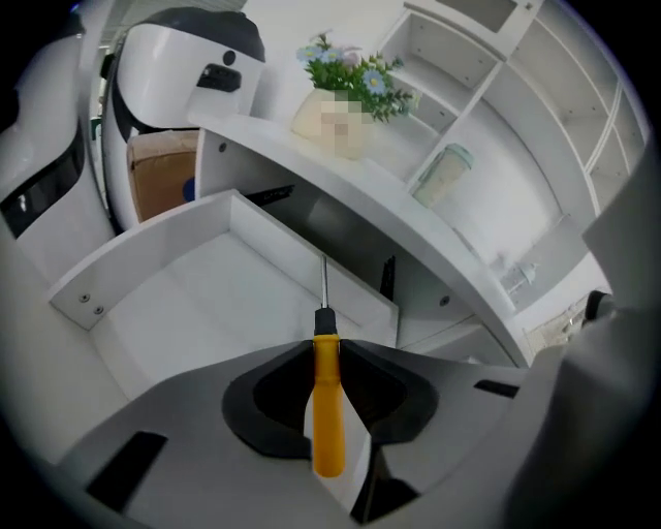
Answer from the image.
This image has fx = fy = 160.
Between the screwdriver at pixel (327, 404) and point (431, 348), the object deeper in the scene is point (431, 348).
Looking through the camera, the open white drawer at pixel (197, 311) is about 16.5 cm away.
With point (450, 333) set to zero depth, point (243, 190) sits at 12.8 cm.
From where the picture was taken, point (395, 216) is about 10.8 cm away.
Relative to the camera, point (345, 303) sits at a depth of 23.2 cm.
Measured from the camera, point (246, 185) is 26.9 cm away.
